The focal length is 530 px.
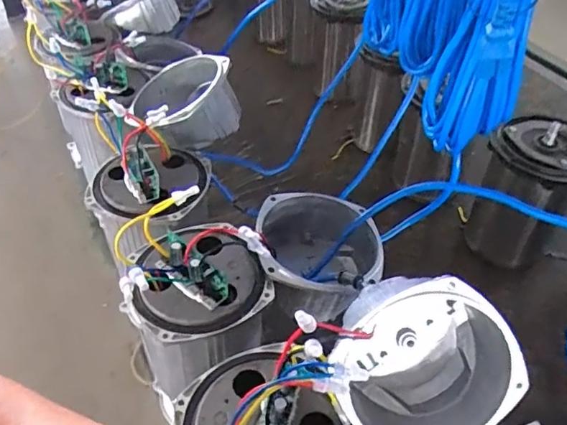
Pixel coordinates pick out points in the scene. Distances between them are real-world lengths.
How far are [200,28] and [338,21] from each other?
630mm

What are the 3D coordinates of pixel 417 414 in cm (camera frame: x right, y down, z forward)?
(11.6, 17.5, 45.9)

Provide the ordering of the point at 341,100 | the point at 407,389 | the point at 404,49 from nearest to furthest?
the point at 407,389 → the point at 404,49 → the point at 341,100

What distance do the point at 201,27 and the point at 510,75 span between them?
3.893 ft

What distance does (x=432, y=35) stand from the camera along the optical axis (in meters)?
0.61

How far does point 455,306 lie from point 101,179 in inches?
15.88

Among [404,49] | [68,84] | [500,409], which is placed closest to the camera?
[500,409]

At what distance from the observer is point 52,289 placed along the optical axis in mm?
1944

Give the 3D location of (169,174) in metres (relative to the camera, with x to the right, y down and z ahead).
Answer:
(-0.137, -0.046, 0.628)

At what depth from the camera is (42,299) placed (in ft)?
6.38

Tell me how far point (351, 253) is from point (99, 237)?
1.65 metres

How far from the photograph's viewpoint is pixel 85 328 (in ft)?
6.24

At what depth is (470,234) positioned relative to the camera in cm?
87.0

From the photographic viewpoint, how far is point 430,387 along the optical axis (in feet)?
1.53

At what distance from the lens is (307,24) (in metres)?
1.26

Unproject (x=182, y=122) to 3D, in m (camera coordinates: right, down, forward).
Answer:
(-0.121, -0.108, 0.627)

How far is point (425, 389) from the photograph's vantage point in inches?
18.41

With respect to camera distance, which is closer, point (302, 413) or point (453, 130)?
point (302, 413)

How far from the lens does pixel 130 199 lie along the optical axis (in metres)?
0.59

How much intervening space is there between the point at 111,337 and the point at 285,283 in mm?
1539

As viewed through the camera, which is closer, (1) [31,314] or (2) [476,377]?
(2) [476,377]

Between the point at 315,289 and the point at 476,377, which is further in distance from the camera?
the point at 315,289

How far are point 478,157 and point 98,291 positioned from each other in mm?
1440
